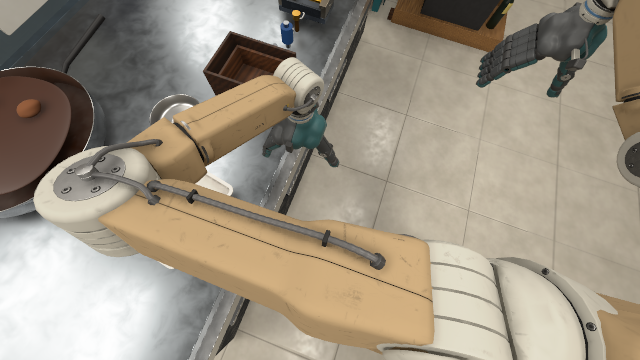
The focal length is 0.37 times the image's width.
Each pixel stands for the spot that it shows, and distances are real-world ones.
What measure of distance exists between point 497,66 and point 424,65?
1752mm

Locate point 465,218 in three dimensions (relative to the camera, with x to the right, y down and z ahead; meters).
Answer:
(1.009, 0.267, 1.724)

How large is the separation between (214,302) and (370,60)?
2.124 m

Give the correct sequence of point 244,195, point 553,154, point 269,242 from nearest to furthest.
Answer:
point 269,242 → point 244,195 → point 553,154

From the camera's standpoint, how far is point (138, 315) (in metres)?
0.707

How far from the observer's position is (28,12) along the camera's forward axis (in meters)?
0.909

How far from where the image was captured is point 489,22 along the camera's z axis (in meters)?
2.121

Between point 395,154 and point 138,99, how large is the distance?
155.9 cm

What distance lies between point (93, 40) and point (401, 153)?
1799mm

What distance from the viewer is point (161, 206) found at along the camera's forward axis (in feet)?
0.776

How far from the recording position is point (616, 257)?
5.519 ft

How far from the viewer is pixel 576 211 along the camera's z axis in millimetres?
1778

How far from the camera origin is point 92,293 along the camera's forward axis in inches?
28.35

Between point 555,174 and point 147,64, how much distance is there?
2.644 metres

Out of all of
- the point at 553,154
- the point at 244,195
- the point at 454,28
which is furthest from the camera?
the point at 454,28

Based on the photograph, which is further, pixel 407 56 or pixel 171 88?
pixel 407 56

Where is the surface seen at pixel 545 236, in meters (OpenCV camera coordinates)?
(1.550, 0.388, 1.708)

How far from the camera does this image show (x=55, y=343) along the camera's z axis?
0.677 metres

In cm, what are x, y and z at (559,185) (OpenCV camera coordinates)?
(177.3, 4.1, 183.9)

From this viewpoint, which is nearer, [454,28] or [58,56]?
[58,56]

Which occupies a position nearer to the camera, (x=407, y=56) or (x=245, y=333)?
(x=245, y=333)

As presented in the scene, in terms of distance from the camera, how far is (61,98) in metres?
0.831

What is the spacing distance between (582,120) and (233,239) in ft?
9.625
